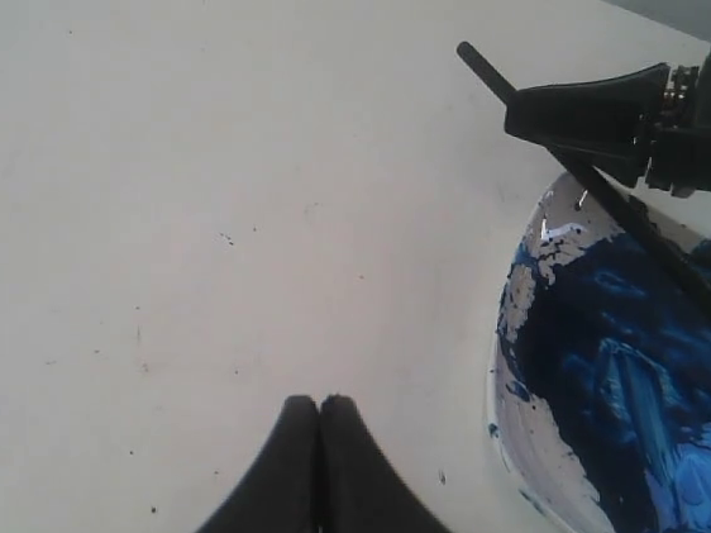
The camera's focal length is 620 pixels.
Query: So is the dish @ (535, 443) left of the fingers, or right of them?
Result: right
